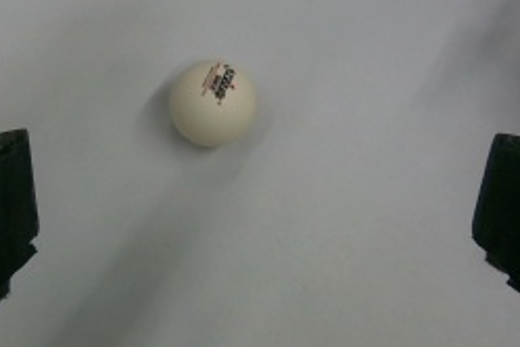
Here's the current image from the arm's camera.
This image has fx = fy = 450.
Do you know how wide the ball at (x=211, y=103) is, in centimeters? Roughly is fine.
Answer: Around 4 cm.
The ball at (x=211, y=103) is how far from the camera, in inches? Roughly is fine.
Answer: Around 8 in.
